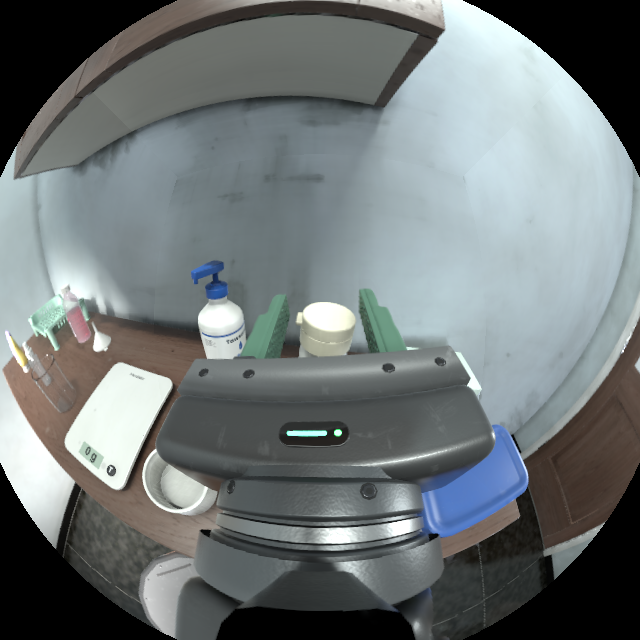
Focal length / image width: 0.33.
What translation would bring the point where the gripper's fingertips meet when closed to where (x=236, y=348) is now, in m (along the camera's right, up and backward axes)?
(-0.129, -0.057, -0.137)

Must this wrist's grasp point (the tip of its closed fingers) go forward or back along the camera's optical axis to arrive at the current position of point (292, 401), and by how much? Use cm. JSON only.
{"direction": "back", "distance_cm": 9.9}

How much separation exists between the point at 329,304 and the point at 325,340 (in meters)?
0.036

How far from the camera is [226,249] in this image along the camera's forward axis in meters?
0.349

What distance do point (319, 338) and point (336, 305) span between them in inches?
1.44

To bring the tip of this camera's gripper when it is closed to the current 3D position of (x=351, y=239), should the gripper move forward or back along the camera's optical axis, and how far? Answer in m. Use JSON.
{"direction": "forward", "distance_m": 0.176}

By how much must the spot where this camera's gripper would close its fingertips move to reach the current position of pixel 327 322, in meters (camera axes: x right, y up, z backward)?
(0.002, -0.015, 0.021)

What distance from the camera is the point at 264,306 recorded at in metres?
0.414

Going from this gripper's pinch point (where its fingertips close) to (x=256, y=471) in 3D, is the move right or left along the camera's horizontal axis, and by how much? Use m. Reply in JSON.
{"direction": "left", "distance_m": 0.018}

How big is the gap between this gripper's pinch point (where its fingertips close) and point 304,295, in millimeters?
240

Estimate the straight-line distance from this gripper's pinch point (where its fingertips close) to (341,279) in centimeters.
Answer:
22.8

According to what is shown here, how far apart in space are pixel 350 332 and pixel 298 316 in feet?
0.130

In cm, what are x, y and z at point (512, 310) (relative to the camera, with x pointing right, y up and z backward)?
(51.5, 2.5, -39.8)

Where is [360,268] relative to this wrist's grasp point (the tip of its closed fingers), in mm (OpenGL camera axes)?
(70, 79, -204)

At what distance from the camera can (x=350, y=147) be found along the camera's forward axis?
253 millimetres

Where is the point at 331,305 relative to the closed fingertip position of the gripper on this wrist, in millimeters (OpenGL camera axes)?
(6, -2, 0)

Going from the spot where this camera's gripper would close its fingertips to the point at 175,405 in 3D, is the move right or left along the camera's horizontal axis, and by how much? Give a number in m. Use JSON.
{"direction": "left", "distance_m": 0.055}

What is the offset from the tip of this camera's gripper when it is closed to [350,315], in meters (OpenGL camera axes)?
(0.020, -0.010, 0.009)

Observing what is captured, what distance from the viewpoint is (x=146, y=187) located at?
265 millimetres

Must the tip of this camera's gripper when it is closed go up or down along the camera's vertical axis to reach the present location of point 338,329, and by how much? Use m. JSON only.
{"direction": "down", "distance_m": 0.020}
